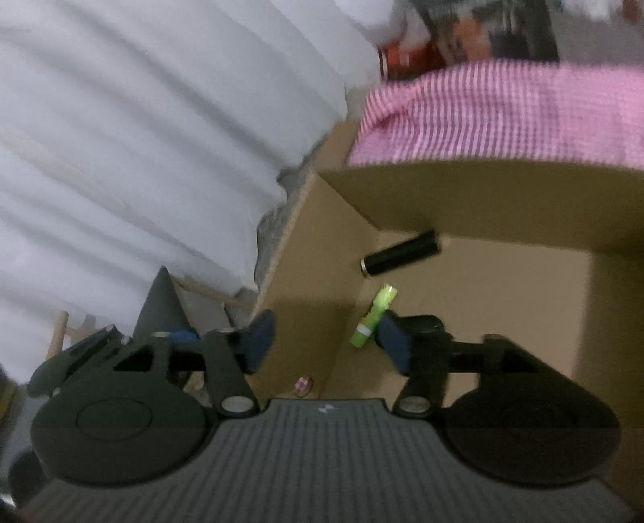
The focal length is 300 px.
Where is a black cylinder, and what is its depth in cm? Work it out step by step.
Location: (423, 246)
Edges: (361, 269), (436, 241)
Apparent size = √((436 − 361)² + (269 − 241)²) = 80 px
Actual size ≈ 8.2 cm
Distance = focal length × actual size / apparent size = 300 × 8.2 / 80 = 30.8 cm
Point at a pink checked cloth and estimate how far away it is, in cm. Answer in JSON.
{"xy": [484, 110], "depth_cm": 29.8}
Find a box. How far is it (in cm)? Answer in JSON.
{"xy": [539, 264], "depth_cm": 21.7}
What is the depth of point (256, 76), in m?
1.042
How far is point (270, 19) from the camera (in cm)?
100.7
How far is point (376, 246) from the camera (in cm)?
32.5
